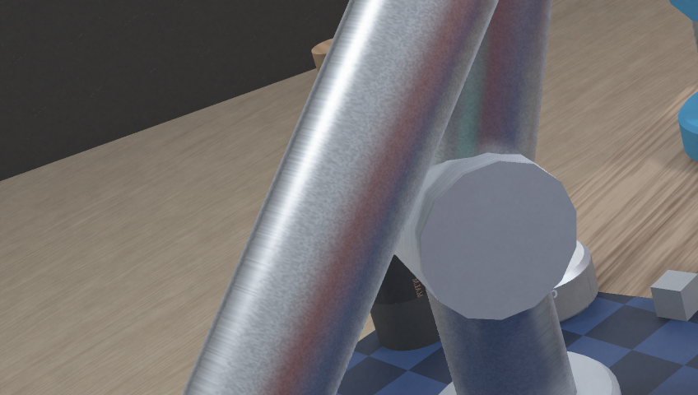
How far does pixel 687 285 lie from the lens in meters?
1.067

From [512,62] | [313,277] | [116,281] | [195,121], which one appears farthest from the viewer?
[195,121]

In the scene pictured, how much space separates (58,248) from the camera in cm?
406.4

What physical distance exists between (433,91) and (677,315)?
14.03 inches

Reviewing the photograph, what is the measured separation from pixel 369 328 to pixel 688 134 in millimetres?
1971

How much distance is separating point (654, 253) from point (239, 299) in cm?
47.5

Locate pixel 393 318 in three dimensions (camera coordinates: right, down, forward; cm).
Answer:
(3.3, 8.8, 113.2)

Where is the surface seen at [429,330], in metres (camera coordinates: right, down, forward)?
(0.058, 0.097, 1.135)

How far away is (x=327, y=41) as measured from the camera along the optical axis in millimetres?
1087

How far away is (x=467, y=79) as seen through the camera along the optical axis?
2.826 feet

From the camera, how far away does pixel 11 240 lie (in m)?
4.210

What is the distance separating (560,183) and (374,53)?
14.8cm

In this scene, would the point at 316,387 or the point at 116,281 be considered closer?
the point at 316,387

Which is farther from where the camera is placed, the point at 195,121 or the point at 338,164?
the point at 195,121

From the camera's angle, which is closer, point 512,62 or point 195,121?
point 512,62

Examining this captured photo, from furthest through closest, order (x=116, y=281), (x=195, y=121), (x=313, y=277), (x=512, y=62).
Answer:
(x=195, y=121) > (x=116, y=281) > (x=512, y=62) > (x=313, y=277)

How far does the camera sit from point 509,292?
887 mm

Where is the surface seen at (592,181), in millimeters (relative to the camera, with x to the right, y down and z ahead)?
(204, -13, 1311)

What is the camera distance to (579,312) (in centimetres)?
111.3

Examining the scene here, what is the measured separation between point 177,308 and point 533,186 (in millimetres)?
2734

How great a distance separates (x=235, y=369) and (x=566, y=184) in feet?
9.337

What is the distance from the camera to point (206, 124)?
4620 millimetres

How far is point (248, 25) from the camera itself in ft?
15.451
